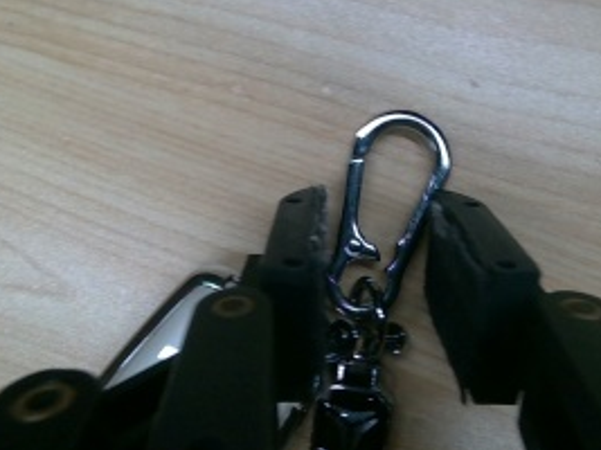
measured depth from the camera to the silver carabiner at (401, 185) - 10.9 centimetres.
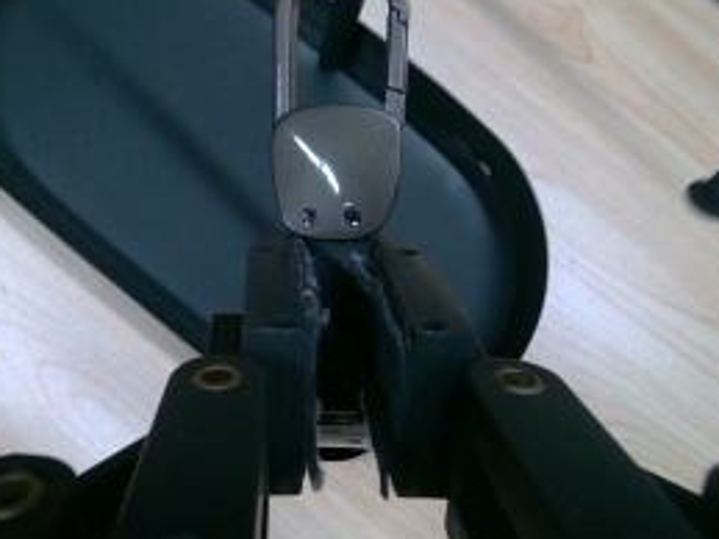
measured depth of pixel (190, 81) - 27.7 centimetres.
